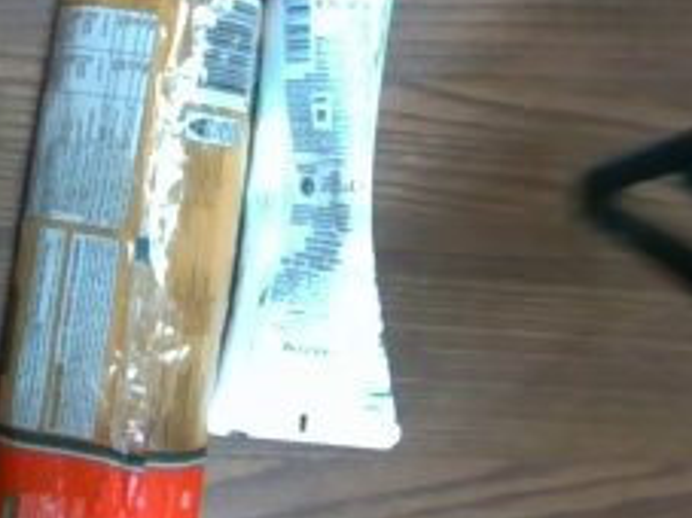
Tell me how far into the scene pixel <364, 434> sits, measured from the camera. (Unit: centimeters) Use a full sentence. From the lens, pixel <364, 434> is about 39.2 cm away.
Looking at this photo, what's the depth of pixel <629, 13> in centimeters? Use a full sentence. Pixel <629, 13> is at a depth of 45.2 cm.
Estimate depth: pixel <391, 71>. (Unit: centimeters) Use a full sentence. Relative to the camera, pixel <391, 71> sits at a depth of 42.1 cm.
